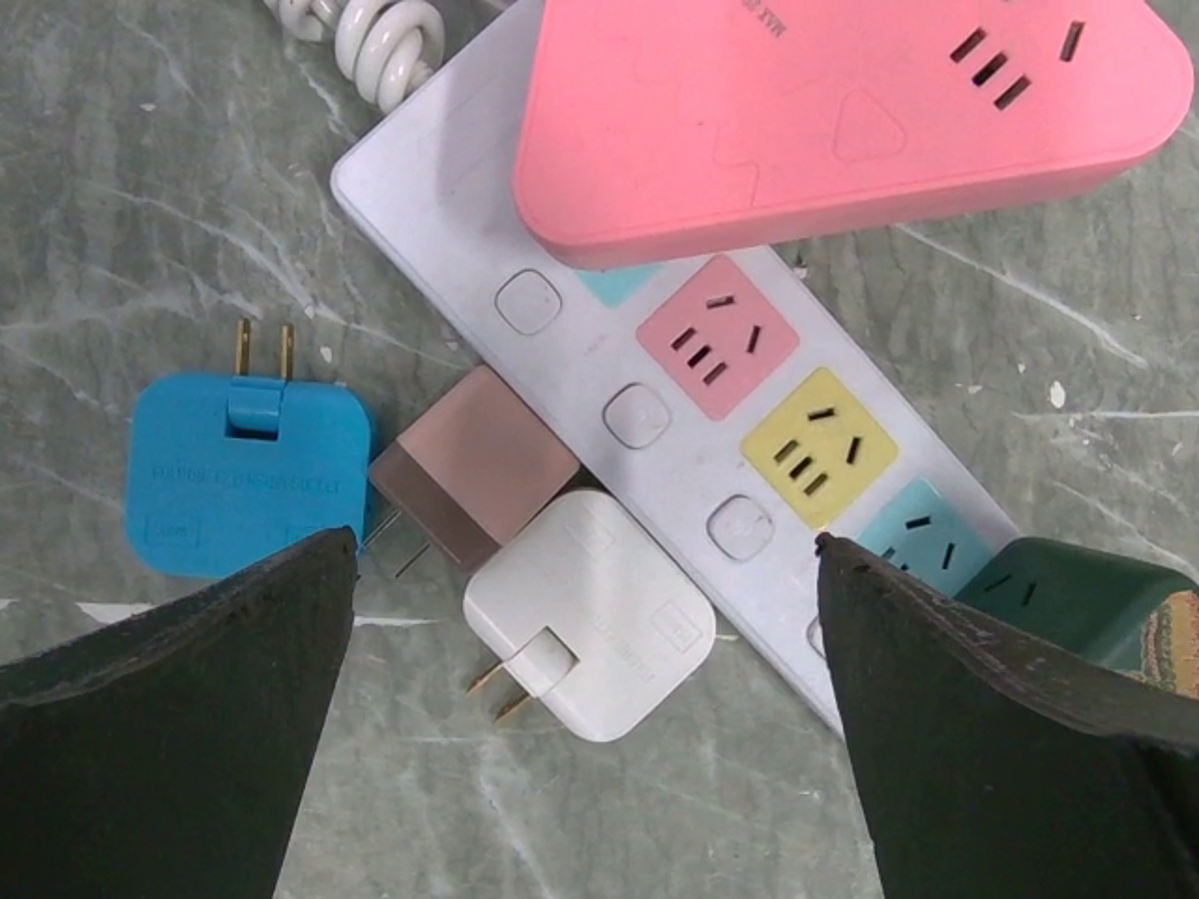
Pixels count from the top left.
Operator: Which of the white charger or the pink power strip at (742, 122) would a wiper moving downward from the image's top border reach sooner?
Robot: The pink power strip.
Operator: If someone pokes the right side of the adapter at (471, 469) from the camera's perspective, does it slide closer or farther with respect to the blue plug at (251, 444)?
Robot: Closer.
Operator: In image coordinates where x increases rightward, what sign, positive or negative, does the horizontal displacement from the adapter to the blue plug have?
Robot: Negative.
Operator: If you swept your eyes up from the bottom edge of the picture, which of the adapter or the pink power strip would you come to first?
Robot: The adapter.
